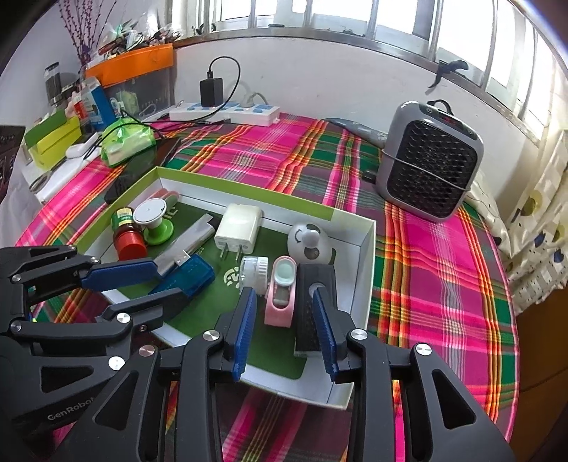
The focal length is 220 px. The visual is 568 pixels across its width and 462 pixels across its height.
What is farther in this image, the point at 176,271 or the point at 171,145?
the point at 171,145

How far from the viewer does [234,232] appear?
17.3cm

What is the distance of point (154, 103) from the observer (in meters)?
0.46

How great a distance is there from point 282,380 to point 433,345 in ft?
0.42

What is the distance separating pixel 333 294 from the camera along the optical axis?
0.459 ft

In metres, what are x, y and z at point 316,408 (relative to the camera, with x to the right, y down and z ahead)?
(0.022, 0.110, 0.108)

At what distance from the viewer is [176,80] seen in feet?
1.56

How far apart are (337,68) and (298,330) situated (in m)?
0.49

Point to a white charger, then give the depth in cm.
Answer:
(239, 224), 17.9 cm

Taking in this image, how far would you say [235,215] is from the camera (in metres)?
0.18

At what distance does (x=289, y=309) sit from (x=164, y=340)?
0.09m

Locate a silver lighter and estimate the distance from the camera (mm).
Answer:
[191,238], 177 mm

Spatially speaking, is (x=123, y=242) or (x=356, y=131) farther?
(x=356, y=131)

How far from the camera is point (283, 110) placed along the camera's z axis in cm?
46.3

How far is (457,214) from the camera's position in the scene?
0.26 metres

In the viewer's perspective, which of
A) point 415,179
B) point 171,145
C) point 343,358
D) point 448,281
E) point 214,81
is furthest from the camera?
point 214,81

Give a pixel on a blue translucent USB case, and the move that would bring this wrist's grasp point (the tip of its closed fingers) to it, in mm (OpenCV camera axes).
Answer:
(191, 272), offset (-68, -11, 21)

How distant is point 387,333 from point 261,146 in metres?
0.30

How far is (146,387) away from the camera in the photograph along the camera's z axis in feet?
0.15

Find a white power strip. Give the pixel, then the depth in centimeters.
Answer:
(223, 110), 38.2 centimeters

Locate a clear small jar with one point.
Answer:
[253,272]

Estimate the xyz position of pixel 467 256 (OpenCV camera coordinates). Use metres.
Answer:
(0.232, 0.023, 0.202)

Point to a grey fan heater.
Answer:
(430, 167)
